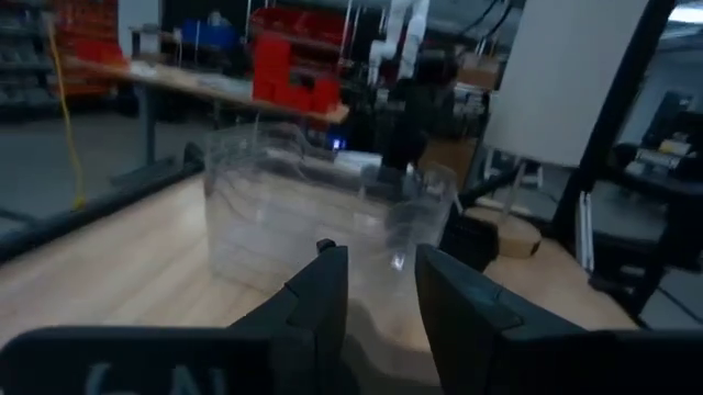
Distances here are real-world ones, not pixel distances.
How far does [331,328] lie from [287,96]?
2.443 metres

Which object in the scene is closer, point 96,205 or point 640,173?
point 96,205

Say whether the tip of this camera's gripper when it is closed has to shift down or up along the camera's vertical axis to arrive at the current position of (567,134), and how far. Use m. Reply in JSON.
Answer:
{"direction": "up", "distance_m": 0.124}

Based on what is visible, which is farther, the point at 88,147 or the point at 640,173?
the point at 88,147

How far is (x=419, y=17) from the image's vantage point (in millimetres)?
2165

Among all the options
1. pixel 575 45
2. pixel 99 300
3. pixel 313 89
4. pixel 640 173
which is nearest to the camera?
pixel 99 300

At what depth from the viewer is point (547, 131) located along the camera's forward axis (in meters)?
0.554

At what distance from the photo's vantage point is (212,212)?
366 mm

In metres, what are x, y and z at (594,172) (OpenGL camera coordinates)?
(0.462, 0.055, -0.678)

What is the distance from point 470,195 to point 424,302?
69.9cm

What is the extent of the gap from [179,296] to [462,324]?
0.334 metres

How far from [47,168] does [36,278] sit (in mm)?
2998

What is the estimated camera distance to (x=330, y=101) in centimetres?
239.1

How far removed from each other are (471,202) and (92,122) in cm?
429.0

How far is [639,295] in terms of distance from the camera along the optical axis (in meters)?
0.758

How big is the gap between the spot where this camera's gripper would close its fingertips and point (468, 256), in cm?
39.7

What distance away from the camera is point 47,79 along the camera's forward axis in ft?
11.371

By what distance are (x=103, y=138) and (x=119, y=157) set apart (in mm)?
552

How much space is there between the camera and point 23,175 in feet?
7.887

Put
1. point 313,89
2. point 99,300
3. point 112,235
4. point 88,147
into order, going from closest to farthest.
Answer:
point 99,300
point 112,235
point 313,89
point 88,147

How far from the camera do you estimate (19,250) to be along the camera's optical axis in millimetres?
351

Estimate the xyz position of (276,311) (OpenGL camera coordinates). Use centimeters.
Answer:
(-1.4, -2.0, -6.3)

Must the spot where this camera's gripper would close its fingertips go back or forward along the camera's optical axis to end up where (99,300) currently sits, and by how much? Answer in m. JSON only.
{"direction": "forward", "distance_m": 0.204}

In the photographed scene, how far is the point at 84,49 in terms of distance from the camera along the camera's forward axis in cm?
268.8

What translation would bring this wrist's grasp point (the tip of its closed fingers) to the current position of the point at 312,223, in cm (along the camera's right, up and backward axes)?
(-5.0, -0.2, -23.1)

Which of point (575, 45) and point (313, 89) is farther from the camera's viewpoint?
point (313, 89)

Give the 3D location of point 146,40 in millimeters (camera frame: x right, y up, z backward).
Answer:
(-2436, 1893, -4125)
